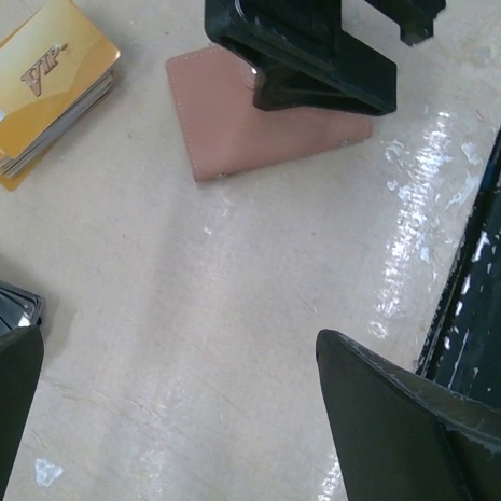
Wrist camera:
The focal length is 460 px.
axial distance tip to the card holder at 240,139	15.1cm
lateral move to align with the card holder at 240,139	Right: 3.1cm
